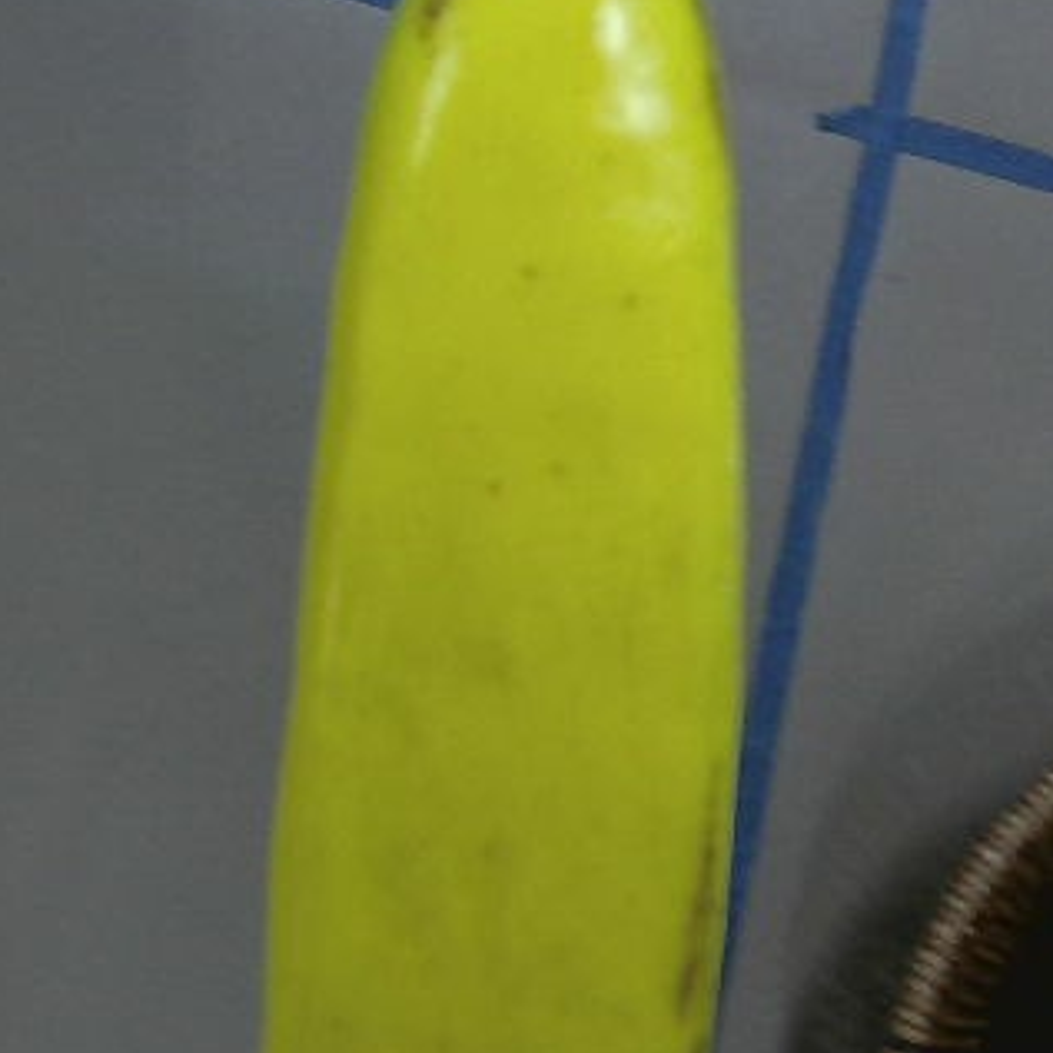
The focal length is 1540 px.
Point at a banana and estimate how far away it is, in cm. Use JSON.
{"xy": [516, 669], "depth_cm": 10.7}
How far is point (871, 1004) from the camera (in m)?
0.38
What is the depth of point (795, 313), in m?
0.39
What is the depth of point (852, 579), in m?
0.39
